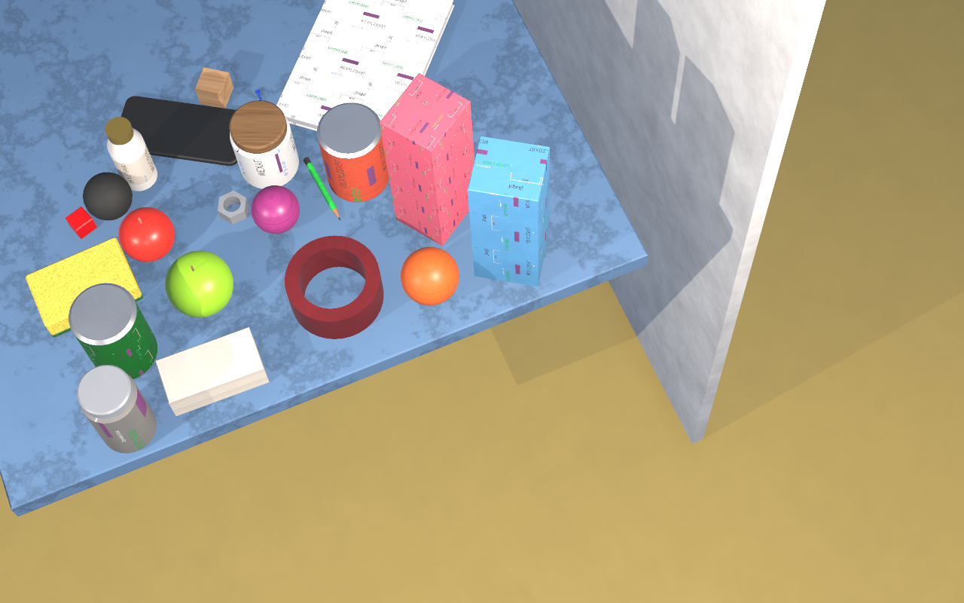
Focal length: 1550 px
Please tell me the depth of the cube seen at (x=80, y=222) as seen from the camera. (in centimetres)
Approximately 182 cm.
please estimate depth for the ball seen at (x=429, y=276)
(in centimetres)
That's 173 cm.
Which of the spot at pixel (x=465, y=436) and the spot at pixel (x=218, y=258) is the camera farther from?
The spot at pixel (x=465, y=436) lies farther out.
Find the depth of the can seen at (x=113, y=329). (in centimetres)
It's roughly 166 cm from the lens.
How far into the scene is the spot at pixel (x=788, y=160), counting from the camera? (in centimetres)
It's about 272 cm away.
